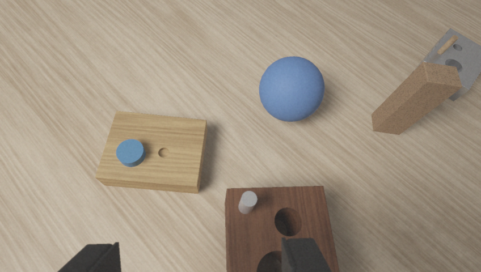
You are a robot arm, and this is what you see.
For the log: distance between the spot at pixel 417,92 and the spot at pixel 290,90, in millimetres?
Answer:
111mm
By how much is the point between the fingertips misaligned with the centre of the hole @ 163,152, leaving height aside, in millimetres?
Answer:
102mm
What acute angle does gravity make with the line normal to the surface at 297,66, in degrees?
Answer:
7 deg
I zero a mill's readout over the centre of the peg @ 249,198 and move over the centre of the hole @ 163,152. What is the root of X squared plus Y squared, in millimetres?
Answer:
90mm
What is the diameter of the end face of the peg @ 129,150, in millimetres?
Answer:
23mm
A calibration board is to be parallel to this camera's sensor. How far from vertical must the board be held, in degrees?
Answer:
63 deg
